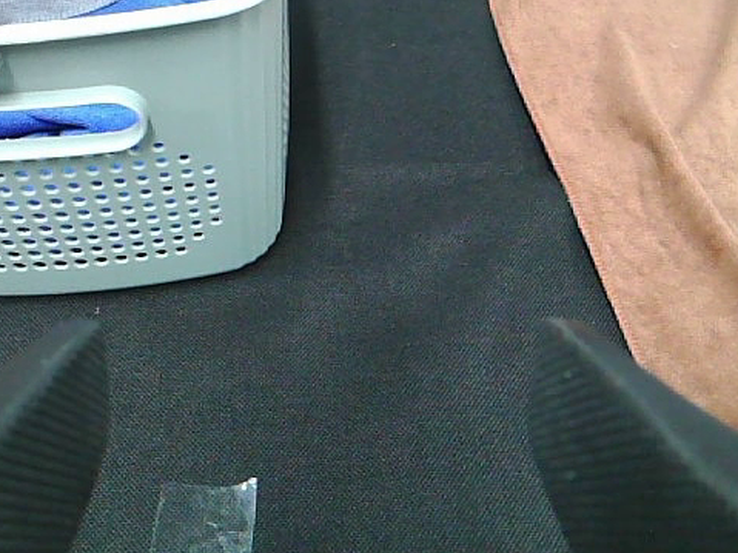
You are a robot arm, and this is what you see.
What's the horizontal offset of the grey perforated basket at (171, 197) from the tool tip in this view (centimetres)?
6.8 cm left.
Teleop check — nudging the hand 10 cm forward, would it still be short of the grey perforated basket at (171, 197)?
Yes.
